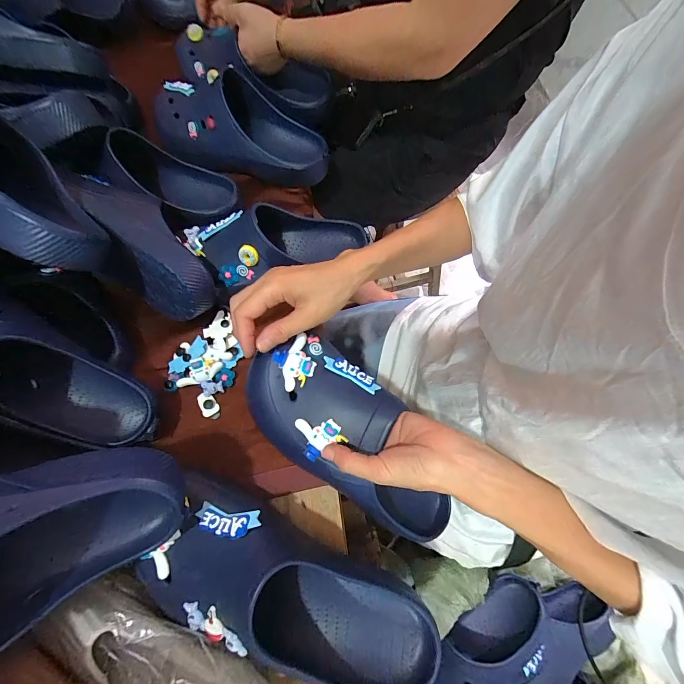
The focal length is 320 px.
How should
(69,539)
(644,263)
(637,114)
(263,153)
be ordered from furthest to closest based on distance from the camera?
1. (263,153)
2. (69,539)
3. (637,114)
4. (644,263)

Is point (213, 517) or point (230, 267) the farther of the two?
point (230, 267)

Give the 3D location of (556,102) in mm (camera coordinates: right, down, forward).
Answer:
(181, -201, 273)

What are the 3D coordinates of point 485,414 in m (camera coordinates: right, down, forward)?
(0.153, 0.077, 0.346)

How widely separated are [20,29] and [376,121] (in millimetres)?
508

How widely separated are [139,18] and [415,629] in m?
1.145

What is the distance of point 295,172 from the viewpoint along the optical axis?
50.5cm

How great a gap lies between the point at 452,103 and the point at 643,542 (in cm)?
57.2

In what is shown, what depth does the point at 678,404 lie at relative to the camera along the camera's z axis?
0.542 feet

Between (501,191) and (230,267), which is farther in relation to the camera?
(230,267)

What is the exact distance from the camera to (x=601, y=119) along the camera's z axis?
0.739 ft

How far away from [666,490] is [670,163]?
0.597ft

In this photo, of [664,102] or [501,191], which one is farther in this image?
[501,191]

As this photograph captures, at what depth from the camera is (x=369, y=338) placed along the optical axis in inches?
21.48

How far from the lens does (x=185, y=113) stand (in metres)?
0.515

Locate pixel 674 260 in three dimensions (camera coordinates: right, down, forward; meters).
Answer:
(0.168, -0.041, 0.164)

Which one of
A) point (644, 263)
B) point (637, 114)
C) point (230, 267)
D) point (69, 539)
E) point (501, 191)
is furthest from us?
point (230, 267)

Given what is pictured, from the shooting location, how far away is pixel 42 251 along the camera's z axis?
0.301 m

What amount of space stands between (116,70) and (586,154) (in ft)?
3.387

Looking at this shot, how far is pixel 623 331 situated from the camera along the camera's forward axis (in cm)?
19.0

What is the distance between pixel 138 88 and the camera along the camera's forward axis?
81.9 centimetres

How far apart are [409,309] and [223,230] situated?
32.1 cm

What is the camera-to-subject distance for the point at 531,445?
0.282 metres
